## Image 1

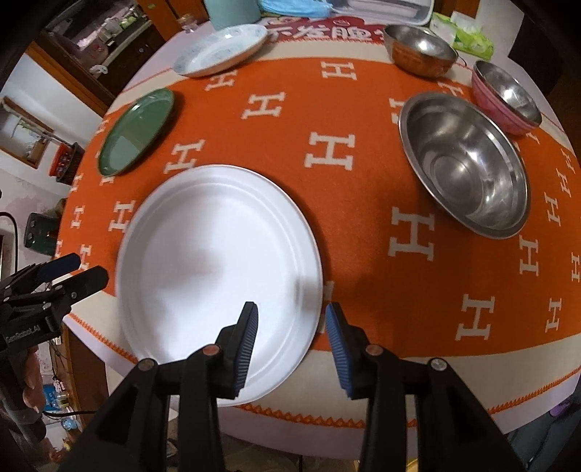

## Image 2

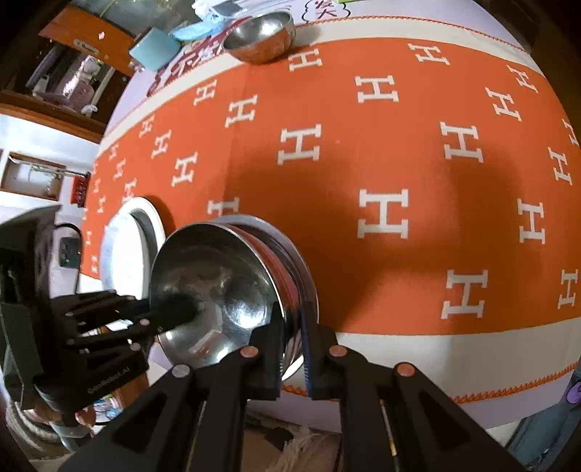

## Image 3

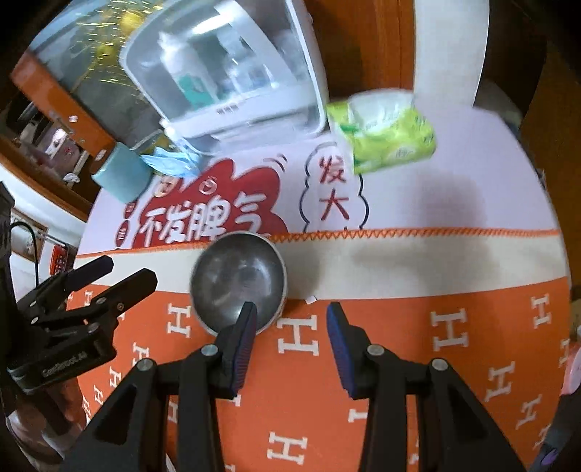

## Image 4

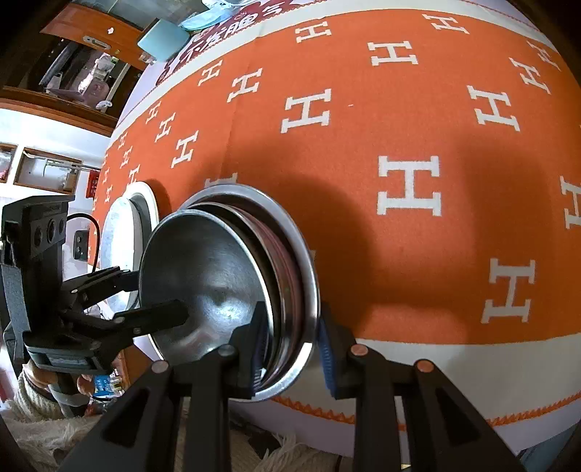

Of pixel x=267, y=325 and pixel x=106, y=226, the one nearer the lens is pixel x=267, y=325.
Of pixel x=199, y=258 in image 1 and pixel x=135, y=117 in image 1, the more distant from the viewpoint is pixel x=135, y=117 in image 1.
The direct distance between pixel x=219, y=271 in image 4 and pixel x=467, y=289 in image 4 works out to 16.4 cm.
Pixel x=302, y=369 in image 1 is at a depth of 16.8 cm.
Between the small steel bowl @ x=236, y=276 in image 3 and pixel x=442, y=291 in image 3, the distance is 23.1 cm.
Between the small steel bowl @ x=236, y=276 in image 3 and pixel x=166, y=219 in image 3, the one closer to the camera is the small steel bowl @ x=236, y=276 in image 3.
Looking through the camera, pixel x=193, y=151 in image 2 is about 27.1 cm away.
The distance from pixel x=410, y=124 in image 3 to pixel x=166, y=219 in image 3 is 41.6 cm.
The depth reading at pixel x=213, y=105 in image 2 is 26.8 cm.
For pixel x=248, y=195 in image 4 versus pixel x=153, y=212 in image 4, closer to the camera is pixel x=248, y=195 in image 4.
